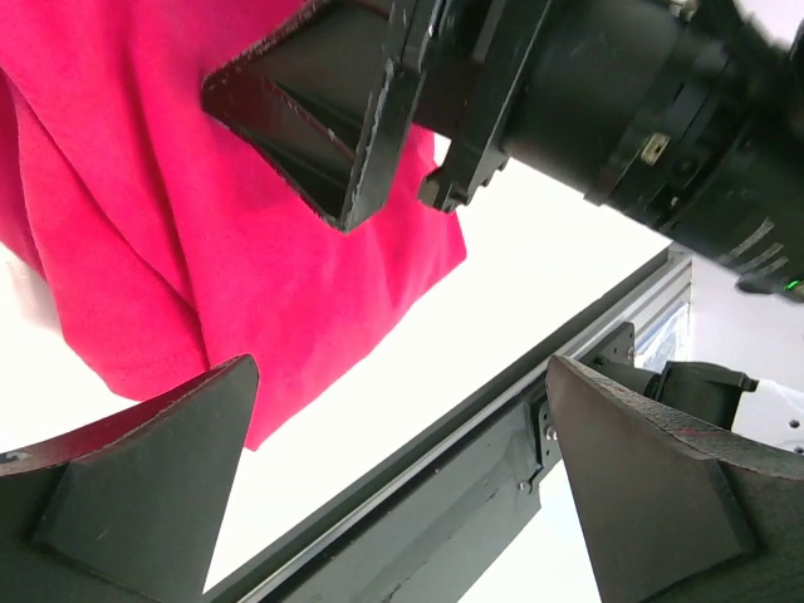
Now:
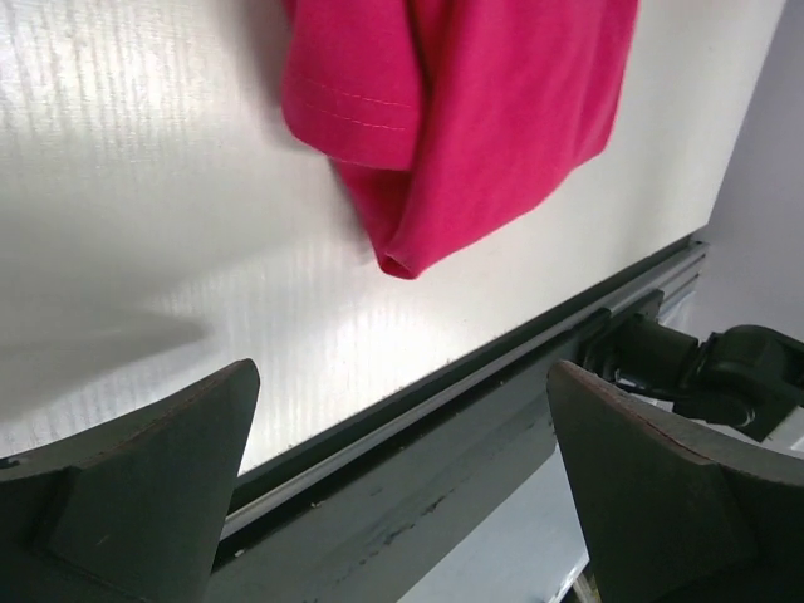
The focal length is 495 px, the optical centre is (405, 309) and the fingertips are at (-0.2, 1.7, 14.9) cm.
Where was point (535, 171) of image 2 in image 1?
[344, 338]
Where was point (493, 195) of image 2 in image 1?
[302, 374]
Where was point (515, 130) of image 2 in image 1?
[301, 323]
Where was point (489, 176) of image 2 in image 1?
[288, 364]
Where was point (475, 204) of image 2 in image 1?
[285, 386]
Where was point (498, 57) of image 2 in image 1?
[255, 288]
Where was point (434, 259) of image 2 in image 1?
[266, 433]
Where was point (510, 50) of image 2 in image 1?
[269, 276]
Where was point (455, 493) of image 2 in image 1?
[414, 578]
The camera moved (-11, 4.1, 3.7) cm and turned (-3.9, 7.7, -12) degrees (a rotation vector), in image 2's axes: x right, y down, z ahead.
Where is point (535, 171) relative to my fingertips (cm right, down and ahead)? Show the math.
In image 1: (344, 338)
Lens distortion: small
With the camera's turn undone = (344, 338) rotated by (3.9, -7.7, 12) degrees = (274, 284)
Parallax in x = 274 - 535 = -261 px
Pixels from centre = 274 - 405 = -131 px
Depth = (focal length × move right - pixels from centre × move ahead) / parallax = (495 × (-11) - (-131) × 3.7) / (-261) = (-5445 - (-484.7)) / (-261) = -4960.3 / (-261) = 19.0 cm
Right of the camera = (x - centre x) × depth / focal length = (535 - 405) × 19.0 / 495 = 5.0 cm
Down from the camera = (y - centre y) × depth / focal length = (171 - 309) × 19.0 / 495 = -5.3 cm
Offset = (right, down, depth) - fingertips = (5.0, -5.3, 19.0) - (-0.2, 1.7, 14.9) = (5.2, -7.0, 4.1) cm
If I closed now, would that point be between the fingertips? no
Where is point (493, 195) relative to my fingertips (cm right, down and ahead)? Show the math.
In image 1: (302, 374)
Lens distortion: small
With the camera's turn undone = (302, 374) rotated by (3.9, -7.7, 12) degrees = (223, 311)
Parallax in x = 223 - 493 = -270 px
Pixels from centre = 223 - 405 = -182 px
Depth = (focal length × move right - pixels from centre × move ahead) / parallax = (495 × (-11) - (-182) × 3.7) / (-270) = (-5445 - (-673.4)) / (-270) = -4771.6 / (-270) = 17.7 cm
Right of the camera = (x - centre x) × depth / focal length = (493 - 405) × 17.7 / 495 = 3.1 cm
Down from the camera = (y - centre y) × depth / focal length = (195 - 309) × 17.7 / 495 = -4.1 cm
Offset = (right, down, depth) - fingertips = (3.1, -4.1, 17.7) - (-0.2, 1.7, 14.9) = (3.3, -5.8, 2.8) cm
If I closed now, would that point be between the fingertips? no
